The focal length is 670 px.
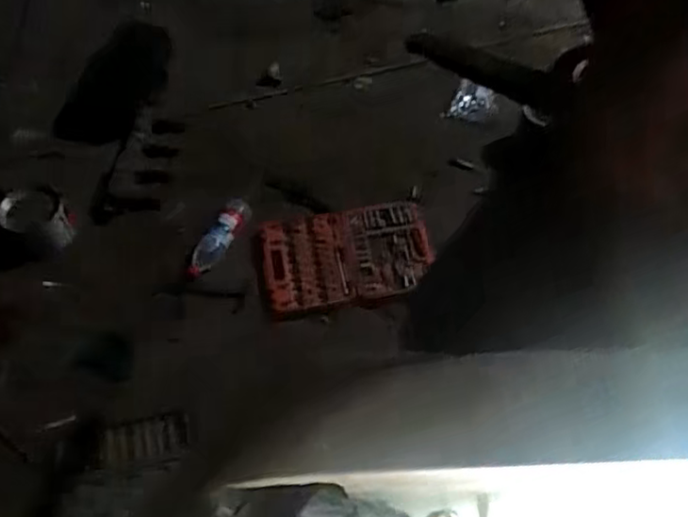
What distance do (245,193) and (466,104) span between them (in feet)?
1.969

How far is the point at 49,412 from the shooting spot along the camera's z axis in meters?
1.410

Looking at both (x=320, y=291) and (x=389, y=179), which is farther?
(x=389, y=179)

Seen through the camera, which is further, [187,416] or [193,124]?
[193,124]

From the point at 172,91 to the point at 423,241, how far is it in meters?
0.783

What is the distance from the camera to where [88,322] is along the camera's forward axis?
150.0 cm

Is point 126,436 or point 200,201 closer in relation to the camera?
point 126,436

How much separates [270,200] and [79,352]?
582 mm

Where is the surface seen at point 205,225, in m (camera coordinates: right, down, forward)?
(-0.338, -0.082, 1.641)

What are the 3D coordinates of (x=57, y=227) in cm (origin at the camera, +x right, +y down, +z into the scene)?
(-67.5, -7.2, 157.6)

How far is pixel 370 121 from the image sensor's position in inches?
67.27

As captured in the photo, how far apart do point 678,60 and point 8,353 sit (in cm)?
142.0

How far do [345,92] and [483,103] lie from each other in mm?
353

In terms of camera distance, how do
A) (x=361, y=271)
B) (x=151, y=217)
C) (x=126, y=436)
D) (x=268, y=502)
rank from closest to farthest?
(x=268, y=502)
(x=126, y=436)
(x=361, y=271)
(x=151, y=217)

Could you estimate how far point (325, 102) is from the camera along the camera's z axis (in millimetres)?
1732

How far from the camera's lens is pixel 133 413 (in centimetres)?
139.8

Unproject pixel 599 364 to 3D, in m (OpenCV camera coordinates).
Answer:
(0.157, 0.065, 0.411)

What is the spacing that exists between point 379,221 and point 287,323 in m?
0.325

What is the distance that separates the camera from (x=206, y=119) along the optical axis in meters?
1.730

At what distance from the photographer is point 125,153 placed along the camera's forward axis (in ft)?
5.633

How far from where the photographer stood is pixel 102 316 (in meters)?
1.502

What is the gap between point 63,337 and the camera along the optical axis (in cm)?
148.2

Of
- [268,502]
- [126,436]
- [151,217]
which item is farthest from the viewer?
[151,217]
